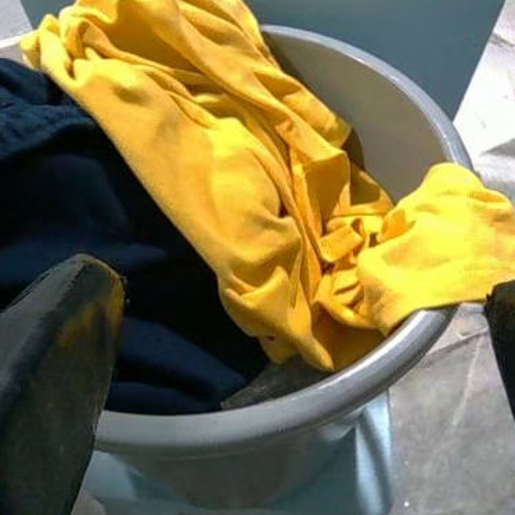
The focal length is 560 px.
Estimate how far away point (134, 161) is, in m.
0.271
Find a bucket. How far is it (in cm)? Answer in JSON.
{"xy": [272, 439], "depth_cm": 24.0}
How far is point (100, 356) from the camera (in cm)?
9.1
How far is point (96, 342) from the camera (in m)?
0.088
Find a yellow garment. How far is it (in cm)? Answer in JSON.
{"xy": [158, 47], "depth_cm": 32.3}
